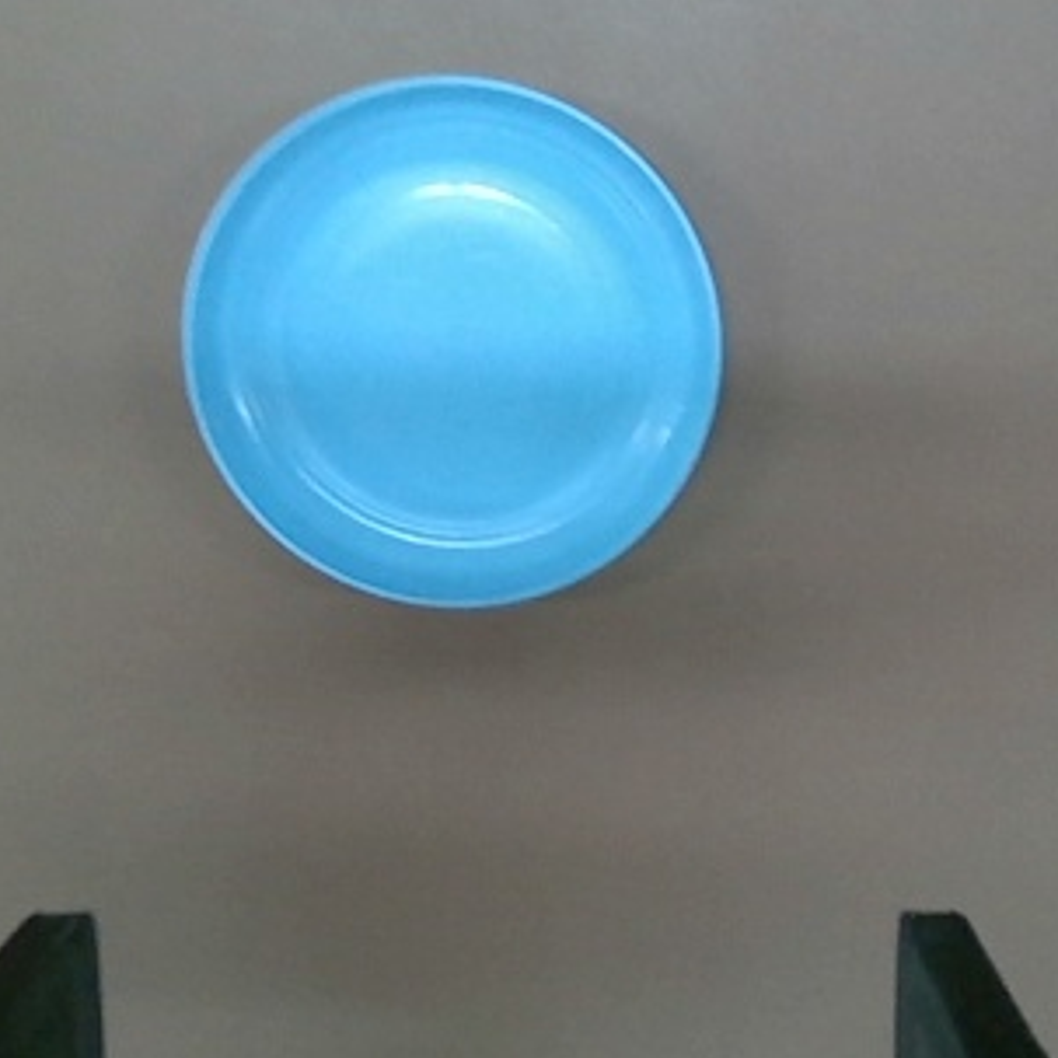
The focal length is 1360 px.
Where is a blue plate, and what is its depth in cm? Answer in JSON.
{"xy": [448, 329], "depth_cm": 51.0}
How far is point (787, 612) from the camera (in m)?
0.544
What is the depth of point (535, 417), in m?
0.517
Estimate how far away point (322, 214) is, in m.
0.499
